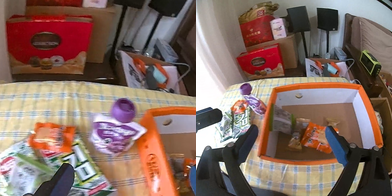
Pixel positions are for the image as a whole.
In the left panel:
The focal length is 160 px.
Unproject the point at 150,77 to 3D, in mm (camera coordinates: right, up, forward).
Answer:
(238, 97, 711)

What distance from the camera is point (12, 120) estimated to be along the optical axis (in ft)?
0.92

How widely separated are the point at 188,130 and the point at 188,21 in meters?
0.91

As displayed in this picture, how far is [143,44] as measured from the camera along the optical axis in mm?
1051

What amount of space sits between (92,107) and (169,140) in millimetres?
178

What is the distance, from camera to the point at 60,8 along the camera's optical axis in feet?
1.73

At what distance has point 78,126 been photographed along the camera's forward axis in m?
0.29

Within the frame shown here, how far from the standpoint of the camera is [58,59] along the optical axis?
60.3 cm

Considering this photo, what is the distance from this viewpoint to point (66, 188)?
0.09 metres

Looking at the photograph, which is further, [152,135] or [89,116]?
[89,116]

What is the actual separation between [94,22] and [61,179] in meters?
0.61

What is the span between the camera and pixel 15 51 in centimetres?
53.6

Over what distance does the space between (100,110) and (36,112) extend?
0.434 feet

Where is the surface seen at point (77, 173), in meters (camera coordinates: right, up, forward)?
(-0.035, -0.112, 0.220)

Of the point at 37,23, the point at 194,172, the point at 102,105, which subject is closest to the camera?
the point at 194,172

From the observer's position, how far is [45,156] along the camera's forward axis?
233 millimetres

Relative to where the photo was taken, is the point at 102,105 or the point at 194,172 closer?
the point at 194,172

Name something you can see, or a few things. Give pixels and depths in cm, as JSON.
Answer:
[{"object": "purple pouch", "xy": [112, 134], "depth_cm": 23.0}]
